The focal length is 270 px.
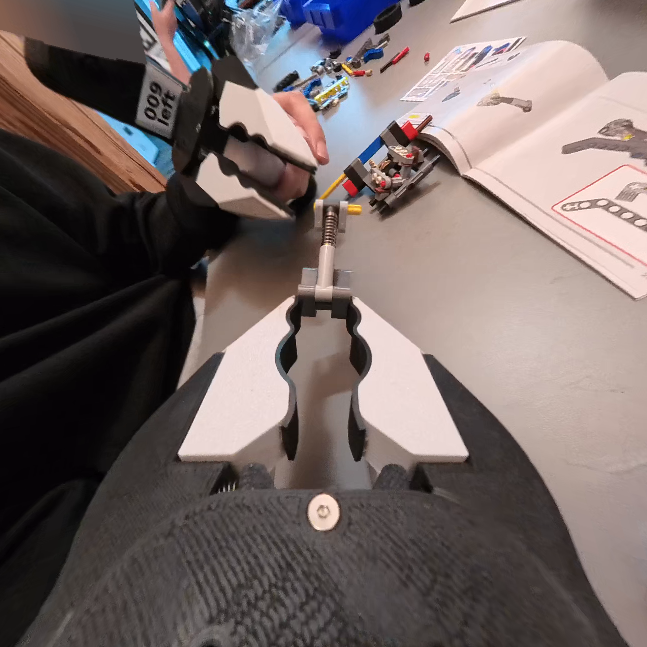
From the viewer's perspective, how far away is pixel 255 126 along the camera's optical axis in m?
0.156

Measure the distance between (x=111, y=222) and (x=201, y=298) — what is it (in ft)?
0.449

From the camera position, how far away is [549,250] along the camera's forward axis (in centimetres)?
14.9

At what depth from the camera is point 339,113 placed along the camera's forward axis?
1.177 feet

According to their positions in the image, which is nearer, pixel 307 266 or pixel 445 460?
pixel 445 460

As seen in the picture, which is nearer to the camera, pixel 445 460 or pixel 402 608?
pixel 402 608

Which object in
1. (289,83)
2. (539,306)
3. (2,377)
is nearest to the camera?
(539,306)

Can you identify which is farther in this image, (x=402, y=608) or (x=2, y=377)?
(x=2, y=377)

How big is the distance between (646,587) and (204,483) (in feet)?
0.457

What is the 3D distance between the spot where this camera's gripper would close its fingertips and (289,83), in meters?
0.582

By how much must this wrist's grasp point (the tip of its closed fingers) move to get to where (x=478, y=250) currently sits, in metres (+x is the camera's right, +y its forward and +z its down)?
(0.097, 0.017, -0.031)

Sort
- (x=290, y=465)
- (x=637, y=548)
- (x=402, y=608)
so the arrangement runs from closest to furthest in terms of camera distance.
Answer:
1. (x=402, y=608)
2. (x=637, y=548)
3. (x=290, y=465)

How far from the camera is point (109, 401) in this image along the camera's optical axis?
0.254 m

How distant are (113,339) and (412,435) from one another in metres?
0.303

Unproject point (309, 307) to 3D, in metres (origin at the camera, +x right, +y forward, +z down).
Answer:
(-0.007, 0.130, -0.008)

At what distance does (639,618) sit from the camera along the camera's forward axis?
83 mm

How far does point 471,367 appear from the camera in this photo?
140 millimetres

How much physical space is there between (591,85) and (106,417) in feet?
1.507

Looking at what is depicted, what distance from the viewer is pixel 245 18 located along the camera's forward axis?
73.7 centimetres

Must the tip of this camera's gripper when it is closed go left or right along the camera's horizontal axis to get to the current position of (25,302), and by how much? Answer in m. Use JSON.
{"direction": "left", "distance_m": 0.255}

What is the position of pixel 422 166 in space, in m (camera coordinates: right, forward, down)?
(0.075, 0.206, -0.119)

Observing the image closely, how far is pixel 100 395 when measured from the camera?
0.248m

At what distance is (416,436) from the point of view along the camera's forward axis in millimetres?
67

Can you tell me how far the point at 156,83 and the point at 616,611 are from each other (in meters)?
0.357

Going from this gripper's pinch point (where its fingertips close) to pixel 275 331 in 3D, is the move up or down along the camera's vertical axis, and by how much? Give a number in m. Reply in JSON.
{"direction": "down", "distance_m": 0.017}

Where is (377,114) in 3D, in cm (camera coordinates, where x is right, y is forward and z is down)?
(6.2, 31.1, -23.9)

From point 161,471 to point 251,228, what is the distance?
0.313 metres
